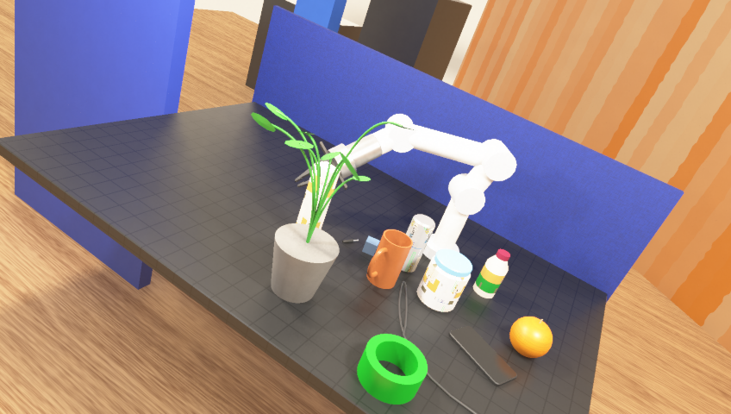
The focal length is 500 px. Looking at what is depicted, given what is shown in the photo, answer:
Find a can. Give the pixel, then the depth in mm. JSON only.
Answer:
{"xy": [420, 240], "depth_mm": 1108}

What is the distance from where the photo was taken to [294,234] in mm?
935

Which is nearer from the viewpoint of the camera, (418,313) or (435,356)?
(435,356)

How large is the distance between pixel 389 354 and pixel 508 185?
0.751 m

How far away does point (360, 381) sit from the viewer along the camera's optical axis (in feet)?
2.701

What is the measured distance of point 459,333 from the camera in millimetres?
1011

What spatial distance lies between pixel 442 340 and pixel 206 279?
1.541ft

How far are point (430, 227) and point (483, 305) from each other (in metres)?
0.225

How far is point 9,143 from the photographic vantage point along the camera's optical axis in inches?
42.71

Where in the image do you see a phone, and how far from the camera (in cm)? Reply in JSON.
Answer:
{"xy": [483, 355], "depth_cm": 97.3}

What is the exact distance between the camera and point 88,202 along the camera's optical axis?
0.999 meters

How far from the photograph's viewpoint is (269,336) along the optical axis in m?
0.846

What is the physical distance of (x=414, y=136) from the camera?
1.187 meters

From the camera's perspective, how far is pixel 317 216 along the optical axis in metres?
0.892

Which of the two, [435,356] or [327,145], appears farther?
[327,145]

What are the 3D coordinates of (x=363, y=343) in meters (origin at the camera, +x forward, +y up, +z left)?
(0.906, -0.249, 0.004)

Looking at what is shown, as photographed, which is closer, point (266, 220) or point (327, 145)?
point (266, 220)

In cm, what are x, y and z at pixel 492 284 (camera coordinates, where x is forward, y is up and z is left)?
(115.3, -17.9, -29.4)

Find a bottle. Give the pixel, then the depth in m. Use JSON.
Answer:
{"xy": [492, 274], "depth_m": 1.143}

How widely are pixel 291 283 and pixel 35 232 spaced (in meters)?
1.507
